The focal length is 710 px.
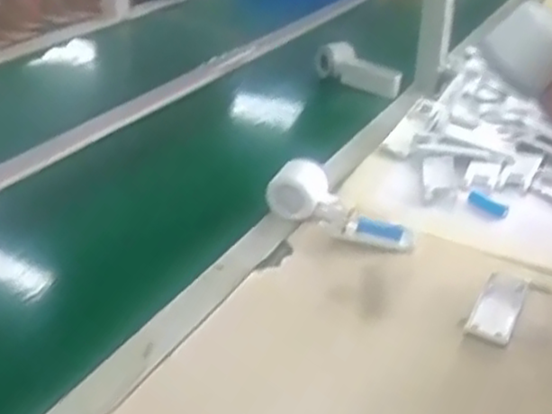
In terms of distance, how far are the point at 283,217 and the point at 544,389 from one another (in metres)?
0.326

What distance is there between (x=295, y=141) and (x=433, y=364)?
29.55 inches

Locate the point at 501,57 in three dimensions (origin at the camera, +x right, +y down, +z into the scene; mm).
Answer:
(162, -108, 500)

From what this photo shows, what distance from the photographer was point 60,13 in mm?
1436

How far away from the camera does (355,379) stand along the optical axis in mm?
594

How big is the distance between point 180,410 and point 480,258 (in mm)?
342

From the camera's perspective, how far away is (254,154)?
1.626 m

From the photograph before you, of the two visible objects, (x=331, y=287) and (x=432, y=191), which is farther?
(x=432, y=191)

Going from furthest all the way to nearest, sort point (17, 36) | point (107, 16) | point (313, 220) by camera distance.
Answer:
point (107, 16)
point (17, 36)
point (313, 220)

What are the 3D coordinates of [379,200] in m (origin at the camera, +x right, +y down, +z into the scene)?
(0.123, -0.008, 0.838)

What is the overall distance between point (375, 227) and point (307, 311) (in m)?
0.138

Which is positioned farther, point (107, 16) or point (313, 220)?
point (107, 16)

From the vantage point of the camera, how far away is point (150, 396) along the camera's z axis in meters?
0.574

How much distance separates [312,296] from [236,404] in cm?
14.1

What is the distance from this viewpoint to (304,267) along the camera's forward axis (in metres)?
0.711

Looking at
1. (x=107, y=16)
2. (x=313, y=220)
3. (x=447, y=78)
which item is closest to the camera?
(x=313, y=220)

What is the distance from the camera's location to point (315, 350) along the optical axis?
0.621 meters

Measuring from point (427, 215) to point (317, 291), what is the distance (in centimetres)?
19.3

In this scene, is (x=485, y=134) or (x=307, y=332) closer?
(x=307, y=332)

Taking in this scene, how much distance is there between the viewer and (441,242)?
74.1 centimetres

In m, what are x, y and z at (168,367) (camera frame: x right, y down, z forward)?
(-0.088, 0.132, 0.601)

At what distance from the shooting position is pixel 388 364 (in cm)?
60.7

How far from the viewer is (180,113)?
5.216 feet
